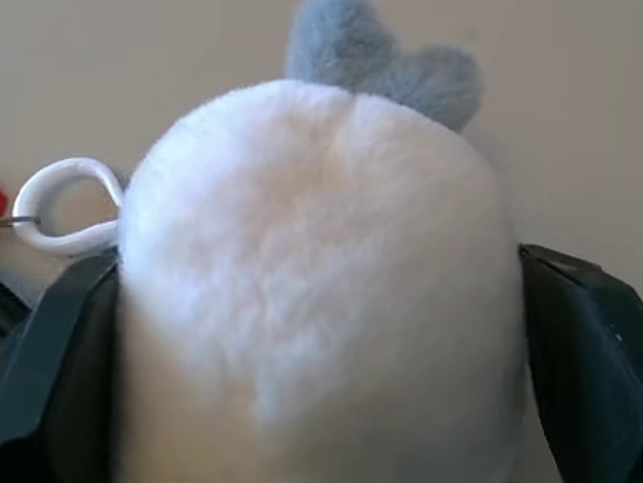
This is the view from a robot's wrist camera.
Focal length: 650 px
A straight line from the surface at <96, 363> to the surface at <136, 450> would be 1.4 centimeters long.
A straight line from the surface at <63, 164> to the surface at <409, 227> would be 9.5 centimeters long.
A straight line from the surface at <381, 468> to the surface at <19, 420> would be 4.9 centimeters long.
The distance from the camera to the surface at <381, 468> comes out to 9.4 centimeters.
The camera sees the surface at <19, 420> at a depth of 7.2 centimeters.
Between the surface at <63, 164> and the surface at <136, 450>, the nearer to the camera turns out to be the surface at <136, 450>.
The distance from the camera to the surface at <96, 363> comes out to 9.2 centimeters.
